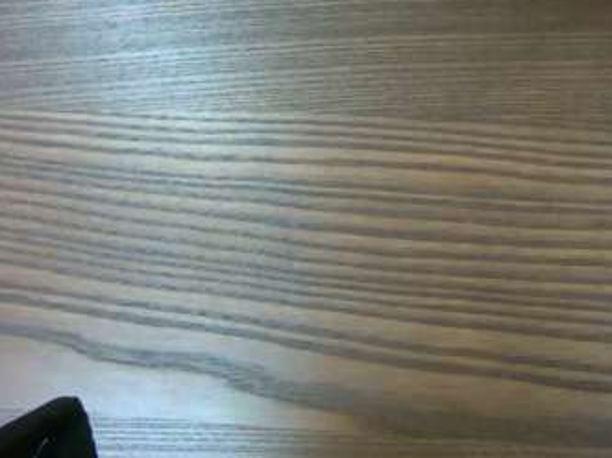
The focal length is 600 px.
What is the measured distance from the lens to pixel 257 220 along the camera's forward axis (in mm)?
290

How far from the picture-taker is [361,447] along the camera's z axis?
29.0cm

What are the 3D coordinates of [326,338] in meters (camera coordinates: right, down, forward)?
(0.010, 0.052, 0.288)

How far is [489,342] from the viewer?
27.0 cm

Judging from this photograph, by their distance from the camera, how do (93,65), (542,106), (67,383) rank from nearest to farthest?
(542,106) → (93,65) → (67,383)

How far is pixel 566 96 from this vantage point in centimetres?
25.1

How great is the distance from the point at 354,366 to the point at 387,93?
12.9 cm

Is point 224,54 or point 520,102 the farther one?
point 224,54

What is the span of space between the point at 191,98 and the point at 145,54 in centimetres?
3.1

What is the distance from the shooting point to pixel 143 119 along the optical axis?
29.8 cm

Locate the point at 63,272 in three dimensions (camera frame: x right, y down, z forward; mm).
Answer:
(-118, 21, 315)

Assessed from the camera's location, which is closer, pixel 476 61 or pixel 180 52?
pixel 476 61

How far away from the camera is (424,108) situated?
0.27 m

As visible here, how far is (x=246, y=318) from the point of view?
29.6 cm

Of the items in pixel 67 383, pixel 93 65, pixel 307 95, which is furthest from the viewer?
pixel 67 383

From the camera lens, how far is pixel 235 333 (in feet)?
0.98

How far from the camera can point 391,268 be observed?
10.91 inches

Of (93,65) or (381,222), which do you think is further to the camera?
(93,65)

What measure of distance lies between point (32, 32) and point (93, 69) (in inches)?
1.41

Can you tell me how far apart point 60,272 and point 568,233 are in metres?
0.25

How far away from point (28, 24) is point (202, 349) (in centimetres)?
17.8

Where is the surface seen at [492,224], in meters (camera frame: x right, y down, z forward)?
(0.085, -0.002, 0.264)

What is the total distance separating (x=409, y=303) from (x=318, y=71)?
0.12 metres
